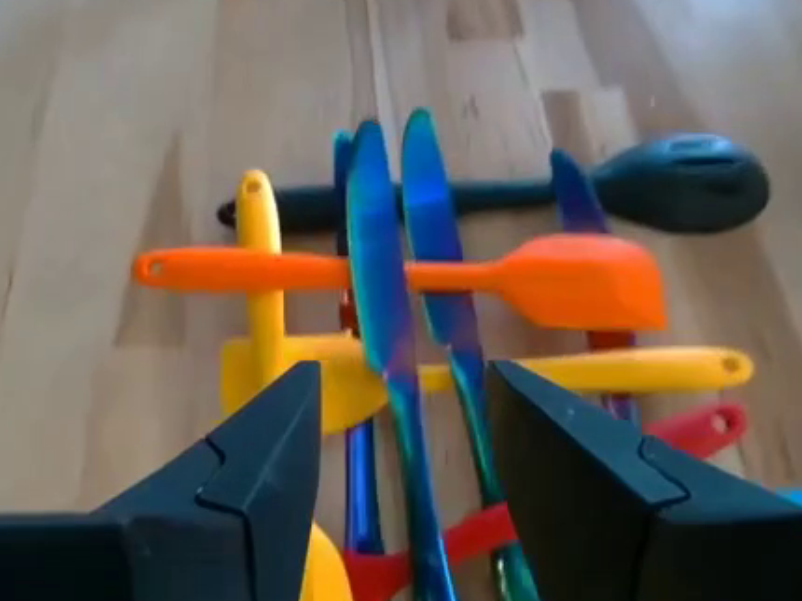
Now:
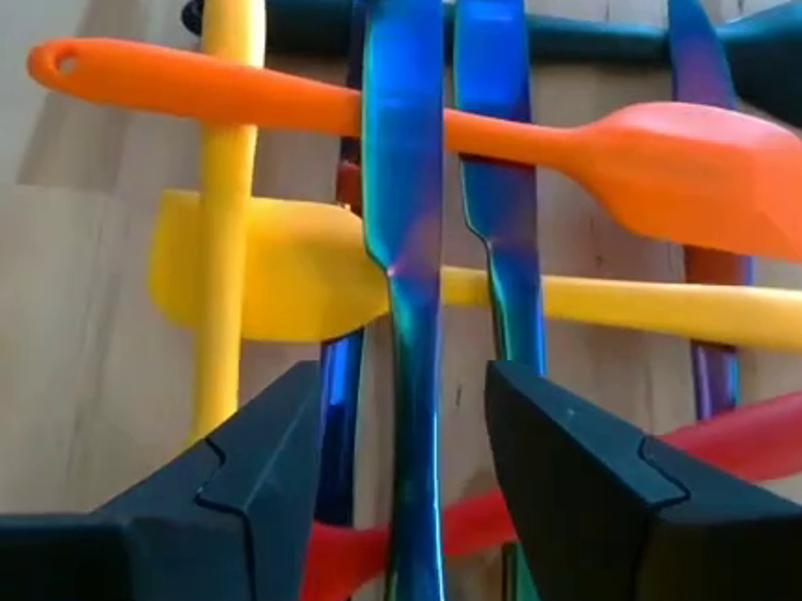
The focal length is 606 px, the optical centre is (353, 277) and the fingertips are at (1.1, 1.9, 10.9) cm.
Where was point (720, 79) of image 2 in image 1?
[593, 208]
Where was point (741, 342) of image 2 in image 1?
[630, 390]
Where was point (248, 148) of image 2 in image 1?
[279, 304]
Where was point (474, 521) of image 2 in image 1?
[465, 538]
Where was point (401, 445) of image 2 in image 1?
[409, 494]
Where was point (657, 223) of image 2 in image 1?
[555, 318]
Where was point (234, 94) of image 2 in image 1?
[266, 271]
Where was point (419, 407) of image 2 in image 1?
[417, 465]
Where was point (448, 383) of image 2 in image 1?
[436, 449]
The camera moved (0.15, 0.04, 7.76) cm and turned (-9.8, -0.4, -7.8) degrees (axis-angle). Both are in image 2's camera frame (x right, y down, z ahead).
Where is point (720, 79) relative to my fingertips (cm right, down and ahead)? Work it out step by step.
In image 1: (593, 208)
Lens distortion: small
With the camera's turn undone = (593, 208) rotated by (9.8, 0.4, 7.8) degrees = (620, 135)
Disparity in x = 620 − 720 = -100 px
Pixels from centre = 620 − 353 = 267 px
Depth = (focal length × move right − pixels from centre × move ahead) / disparity = (606 × 0.15 − 267 × 7.76) / (-100) = (90.9 − 2071.92) / (-100) = -1981.02 / (-100) = 19.8 cm
Right of the camera ≈ 12.1 cm
Down from the camera ≈ -6.6 cm
Offset = (right, down, depth) − fingertips = (12.1, -6.6, 19.8) − (1.1, 1.9, 10.9) = (11.0, -8.5, 8.9) cm
If I closed now, would that point be between the fingertips? no
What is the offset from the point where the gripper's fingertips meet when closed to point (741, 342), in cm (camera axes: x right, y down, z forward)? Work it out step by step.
In image 1: (630, 390)
Lens distortion: small
With the camera's turn undone = (630, 390) rotated by (9.8, 0.4, 7.8) degrees = (618, 321)
Disparity in x = 618 − 741 = -123 px
Pixels from centre = 618 − 353 = 265 px
Depth = (focal length × move right − pixels from centre × move ahead) / disparity = (606 × 0.15 − 265 × 7.76) / (-123) = (90.9 − 2056.4) / (-123) = -1965.5 / (-123) = 16.0 cm
Right of the camera ≈ 10.4 cm
Down from the camera ≈ 1.7 cm
Offset = (right, down, depth) − fingertips = (10.4, 1.7, 16.0) − (1.1, 1.9, 10.9) = (9.3, -0.2, 5.1) cm
If I closed now, would that point be between the fingertips? no
